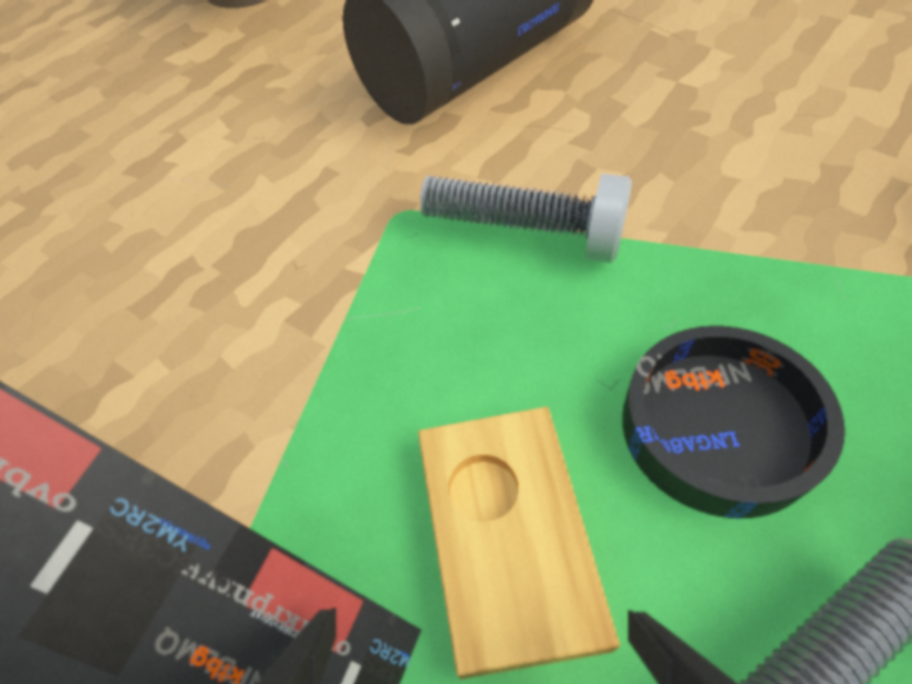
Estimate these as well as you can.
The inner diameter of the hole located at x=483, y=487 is 20 millimetres.
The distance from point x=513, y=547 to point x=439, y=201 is 130 millimetres.
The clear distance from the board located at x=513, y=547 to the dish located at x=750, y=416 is 22 millimetres.
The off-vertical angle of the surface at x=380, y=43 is 0°.
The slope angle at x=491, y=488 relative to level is 0°.
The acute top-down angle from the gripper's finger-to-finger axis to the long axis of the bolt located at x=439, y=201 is 17°.
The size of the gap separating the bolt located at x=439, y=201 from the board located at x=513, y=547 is 63 millimetres.
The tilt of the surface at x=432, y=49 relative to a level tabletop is 66°.
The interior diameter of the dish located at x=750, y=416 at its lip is 49 millimetres.
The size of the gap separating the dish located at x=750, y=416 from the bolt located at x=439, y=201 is 37 millimetres.
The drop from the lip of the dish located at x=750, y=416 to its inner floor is 11 millimetres.
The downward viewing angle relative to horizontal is 55°.
